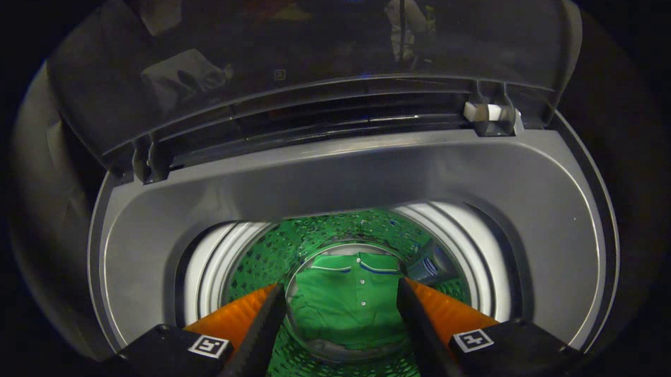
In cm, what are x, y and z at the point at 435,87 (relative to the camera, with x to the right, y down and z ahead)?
(5.4, -6.4, 10.4)

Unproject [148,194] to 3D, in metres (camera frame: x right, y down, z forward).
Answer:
(-0.114, 0.004, 0.103)

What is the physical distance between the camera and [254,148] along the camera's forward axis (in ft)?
0.380

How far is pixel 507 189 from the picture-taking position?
4.33 inches

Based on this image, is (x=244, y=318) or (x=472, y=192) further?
(x=472, y=192)

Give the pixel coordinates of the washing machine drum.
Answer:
(277,252)

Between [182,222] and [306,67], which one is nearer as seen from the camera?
[306,67]

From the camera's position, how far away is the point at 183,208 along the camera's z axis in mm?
120

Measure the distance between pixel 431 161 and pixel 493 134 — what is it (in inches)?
1.62

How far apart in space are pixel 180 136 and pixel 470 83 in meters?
0.175

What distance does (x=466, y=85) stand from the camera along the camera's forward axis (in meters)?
0.100

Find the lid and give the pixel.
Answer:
(305, 39)

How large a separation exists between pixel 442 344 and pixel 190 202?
0.512 feet

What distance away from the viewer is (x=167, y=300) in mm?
109

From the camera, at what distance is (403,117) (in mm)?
117

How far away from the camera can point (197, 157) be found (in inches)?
4.71

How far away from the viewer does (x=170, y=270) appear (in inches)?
4.78

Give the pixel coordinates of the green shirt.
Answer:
(353,308)

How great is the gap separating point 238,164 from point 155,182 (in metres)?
0.059
